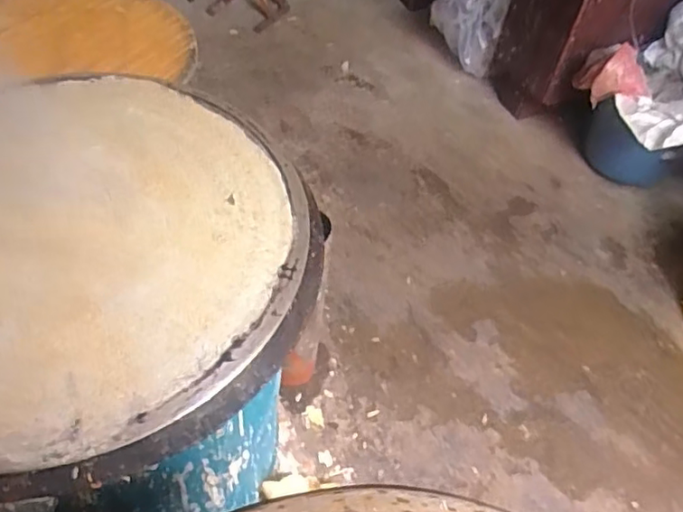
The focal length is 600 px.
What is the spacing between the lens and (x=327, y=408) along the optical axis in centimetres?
137.6

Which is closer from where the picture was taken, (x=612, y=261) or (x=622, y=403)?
(x=622, y=403)

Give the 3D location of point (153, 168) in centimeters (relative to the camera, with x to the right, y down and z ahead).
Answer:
(-25.6, -11.8, 79.6)

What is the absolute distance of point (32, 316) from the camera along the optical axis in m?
0.624

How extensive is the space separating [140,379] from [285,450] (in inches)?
29.52

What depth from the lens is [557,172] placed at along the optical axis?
1.975 meters

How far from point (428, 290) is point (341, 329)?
0.279 metres

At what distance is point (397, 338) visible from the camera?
1.526 meters

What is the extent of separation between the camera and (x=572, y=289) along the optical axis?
1671mm

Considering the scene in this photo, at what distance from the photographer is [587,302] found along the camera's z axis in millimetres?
1658

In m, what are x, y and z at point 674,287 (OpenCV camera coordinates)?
(0.924, 0.093, 1.747)

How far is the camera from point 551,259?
171.7 cm

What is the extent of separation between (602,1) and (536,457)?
4.006 ft

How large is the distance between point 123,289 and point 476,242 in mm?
1257

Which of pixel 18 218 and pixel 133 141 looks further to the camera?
pixel 133 141

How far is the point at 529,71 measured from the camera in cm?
199.4

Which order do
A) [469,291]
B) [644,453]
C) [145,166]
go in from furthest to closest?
[469,291], [644,453], [145,166]

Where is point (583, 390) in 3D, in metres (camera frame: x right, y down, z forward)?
(0.580, 0.328, 1.477)

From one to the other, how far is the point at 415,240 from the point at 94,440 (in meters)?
1.286

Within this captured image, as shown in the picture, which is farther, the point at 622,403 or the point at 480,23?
the point at 480,23

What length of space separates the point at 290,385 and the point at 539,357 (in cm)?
62.9

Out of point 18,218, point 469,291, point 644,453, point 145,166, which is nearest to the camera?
point 18,218

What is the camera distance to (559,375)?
1.495m
